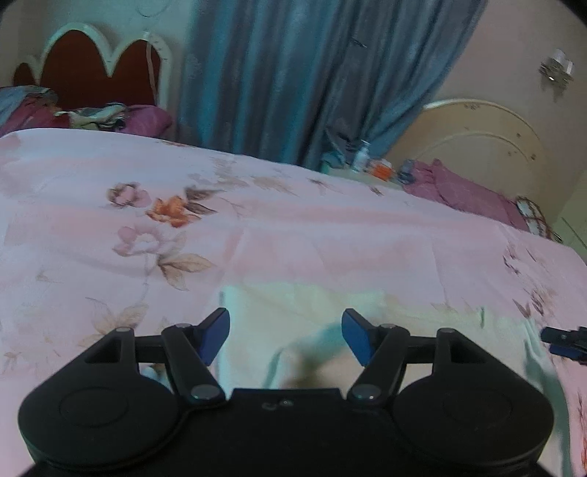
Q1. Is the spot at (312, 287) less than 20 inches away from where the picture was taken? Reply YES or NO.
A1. YES.

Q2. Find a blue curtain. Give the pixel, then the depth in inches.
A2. (286, 81), 47 inches

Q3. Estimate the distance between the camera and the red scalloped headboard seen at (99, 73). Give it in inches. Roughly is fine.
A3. 41

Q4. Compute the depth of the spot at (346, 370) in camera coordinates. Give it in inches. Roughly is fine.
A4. 8

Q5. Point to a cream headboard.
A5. (484, 139)

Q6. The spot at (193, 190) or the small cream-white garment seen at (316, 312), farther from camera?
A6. spot at (193, 190)

